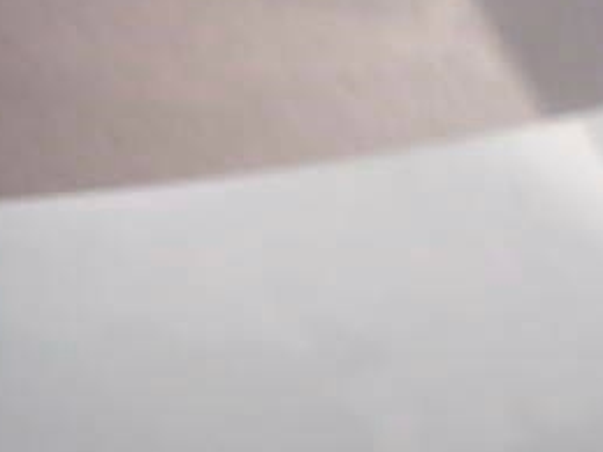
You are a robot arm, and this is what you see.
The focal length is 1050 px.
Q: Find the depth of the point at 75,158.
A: 1.396 m
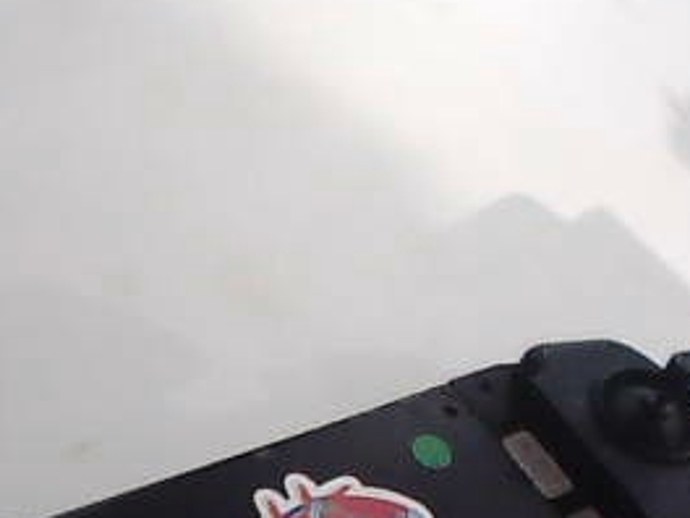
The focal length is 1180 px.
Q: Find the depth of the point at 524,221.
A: 0.400 m
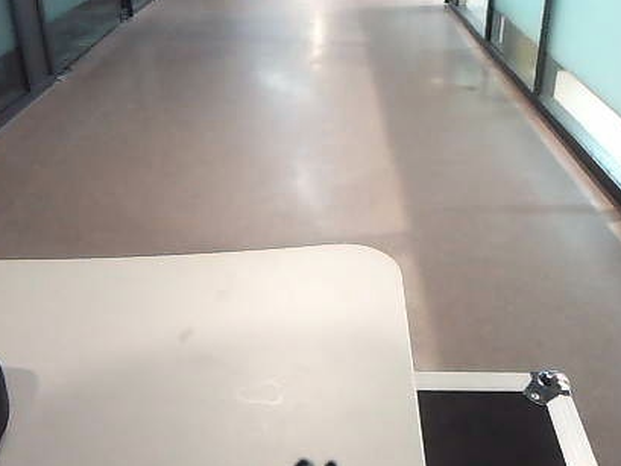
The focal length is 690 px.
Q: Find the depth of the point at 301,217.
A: 2.245 m
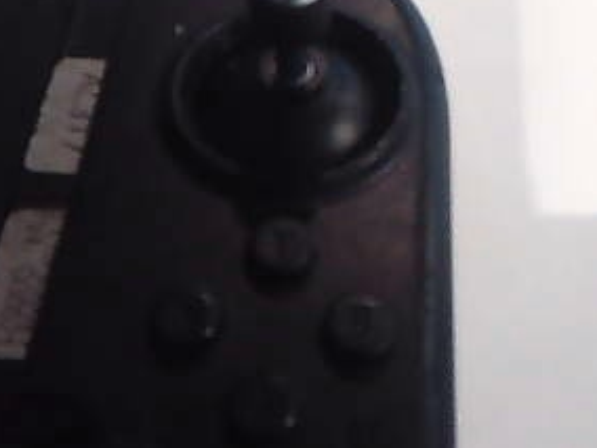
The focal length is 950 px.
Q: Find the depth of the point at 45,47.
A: 0.137 m
